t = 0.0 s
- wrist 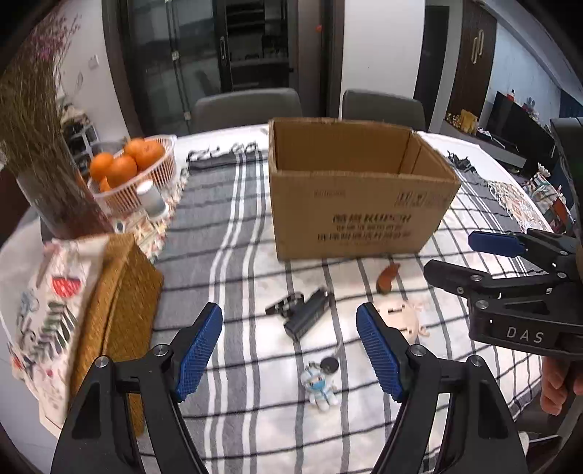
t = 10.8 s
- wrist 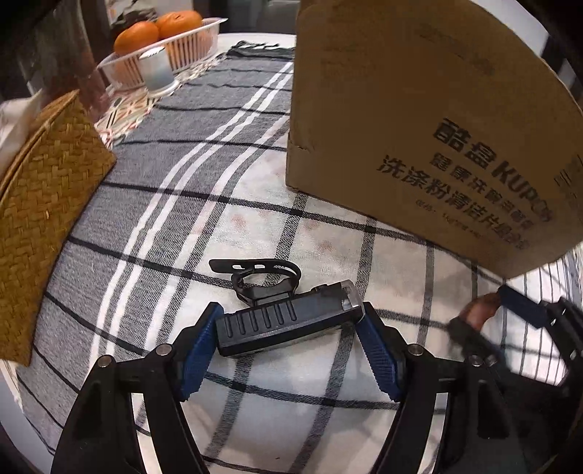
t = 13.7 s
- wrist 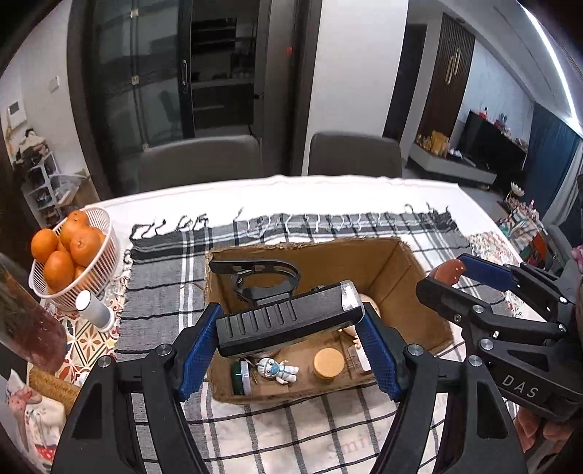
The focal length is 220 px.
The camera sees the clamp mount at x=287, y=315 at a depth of 99 millimetres.
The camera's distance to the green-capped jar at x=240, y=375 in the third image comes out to 221 millimetres.
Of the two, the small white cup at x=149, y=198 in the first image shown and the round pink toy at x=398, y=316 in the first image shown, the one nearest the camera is the round pink toy.
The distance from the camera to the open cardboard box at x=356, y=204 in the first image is 231 millimetres.
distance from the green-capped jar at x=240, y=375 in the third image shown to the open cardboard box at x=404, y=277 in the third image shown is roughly 232 millimetres
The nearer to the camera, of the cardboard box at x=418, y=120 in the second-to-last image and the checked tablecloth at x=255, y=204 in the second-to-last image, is the cardboard box.
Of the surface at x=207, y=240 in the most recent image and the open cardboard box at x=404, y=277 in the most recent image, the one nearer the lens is the open cardboard box at x=404, y=277 in the most recent image.
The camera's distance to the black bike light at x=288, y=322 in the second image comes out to 97 millimetres.
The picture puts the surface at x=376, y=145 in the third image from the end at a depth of 319 millimetres.
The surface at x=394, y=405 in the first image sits 193 millimetres from the camera.
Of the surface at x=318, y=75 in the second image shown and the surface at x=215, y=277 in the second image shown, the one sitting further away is the surface at x=215, y=277 in the second image shown.
